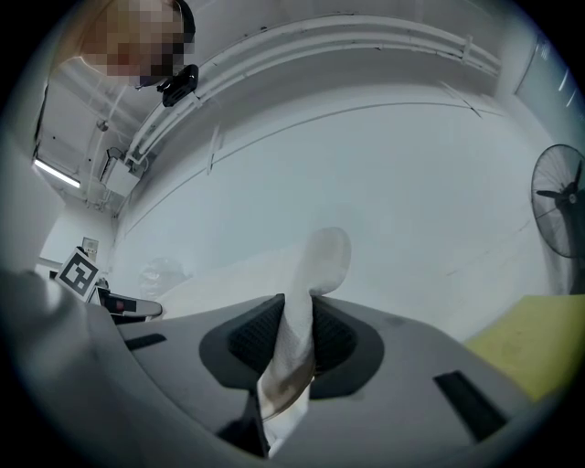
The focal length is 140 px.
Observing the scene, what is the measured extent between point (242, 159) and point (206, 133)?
3.635 feet

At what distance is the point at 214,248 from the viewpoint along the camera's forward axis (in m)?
0.772

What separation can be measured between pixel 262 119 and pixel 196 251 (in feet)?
4.081

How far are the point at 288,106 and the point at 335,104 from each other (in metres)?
0.431

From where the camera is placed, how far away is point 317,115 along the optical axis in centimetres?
82.6

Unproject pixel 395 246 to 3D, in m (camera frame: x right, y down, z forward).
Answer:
(0.415, 0.069, 0.482)

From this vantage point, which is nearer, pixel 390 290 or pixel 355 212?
pixel 390 290

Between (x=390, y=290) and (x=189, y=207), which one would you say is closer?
(x=390, y=290)

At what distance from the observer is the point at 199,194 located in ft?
3.213

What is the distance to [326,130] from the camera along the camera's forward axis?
2.481 ft

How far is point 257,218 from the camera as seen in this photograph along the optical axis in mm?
724

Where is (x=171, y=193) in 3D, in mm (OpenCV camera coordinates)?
(-1341, -399, 1206)

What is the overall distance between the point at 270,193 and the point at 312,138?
1.467 ft

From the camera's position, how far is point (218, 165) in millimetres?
1003

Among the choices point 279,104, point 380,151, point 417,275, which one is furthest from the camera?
point 279,104

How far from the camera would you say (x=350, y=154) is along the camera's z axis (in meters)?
0.659

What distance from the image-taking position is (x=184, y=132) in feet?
5.730

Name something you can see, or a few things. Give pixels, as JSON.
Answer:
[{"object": "fan", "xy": [558, 196]}]
